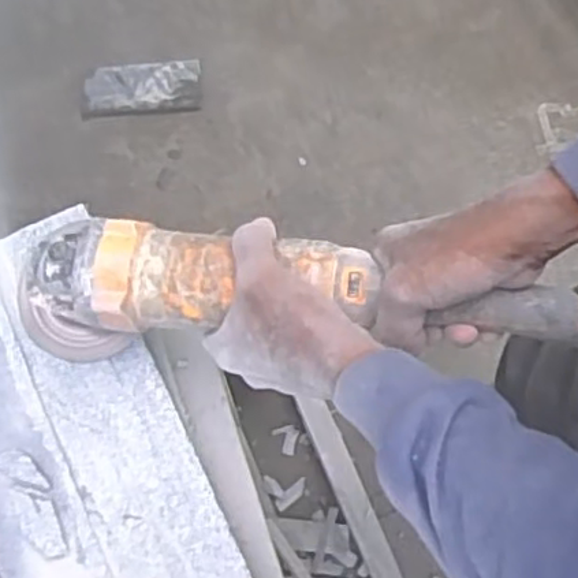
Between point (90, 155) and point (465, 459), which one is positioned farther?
point (90, 155)

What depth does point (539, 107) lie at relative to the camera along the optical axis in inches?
61.04

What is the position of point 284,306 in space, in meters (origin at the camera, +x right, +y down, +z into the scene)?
(-0.003, 0.010, 0.469)

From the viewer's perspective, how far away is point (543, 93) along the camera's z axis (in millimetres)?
1561

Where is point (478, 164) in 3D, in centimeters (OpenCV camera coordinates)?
(35.7, -23.4, 153.7)

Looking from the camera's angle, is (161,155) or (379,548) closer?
(379,548)

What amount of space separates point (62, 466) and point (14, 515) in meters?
0.04

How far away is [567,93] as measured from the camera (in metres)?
1.57

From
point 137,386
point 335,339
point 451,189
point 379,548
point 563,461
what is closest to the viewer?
point 563,461

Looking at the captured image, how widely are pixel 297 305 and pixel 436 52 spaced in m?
1.26

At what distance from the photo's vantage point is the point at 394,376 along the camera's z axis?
1.417ft

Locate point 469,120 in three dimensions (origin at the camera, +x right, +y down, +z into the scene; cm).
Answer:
(34.2, -32.0, 155.1)

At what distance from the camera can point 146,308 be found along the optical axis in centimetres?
52.0

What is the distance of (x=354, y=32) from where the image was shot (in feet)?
5.32

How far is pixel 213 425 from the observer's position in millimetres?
618

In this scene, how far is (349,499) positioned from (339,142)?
65.5 centimetres

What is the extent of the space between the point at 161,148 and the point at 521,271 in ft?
3.83

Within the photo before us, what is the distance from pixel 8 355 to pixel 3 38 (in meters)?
1.17

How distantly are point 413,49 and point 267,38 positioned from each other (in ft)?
0.95

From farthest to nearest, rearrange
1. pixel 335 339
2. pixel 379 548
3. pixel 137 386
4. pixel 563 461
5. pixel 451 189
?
pixel 451 189 > pixel 379 548 > pixel 137 386 > pixel 335 339 > pixel 563 461

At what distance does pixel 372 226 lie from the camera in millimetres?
1508

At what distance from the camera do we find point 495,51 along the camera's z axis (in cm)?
159.2

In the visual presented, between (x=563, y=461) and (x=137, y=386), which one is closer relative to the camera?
(x=563, y=461)
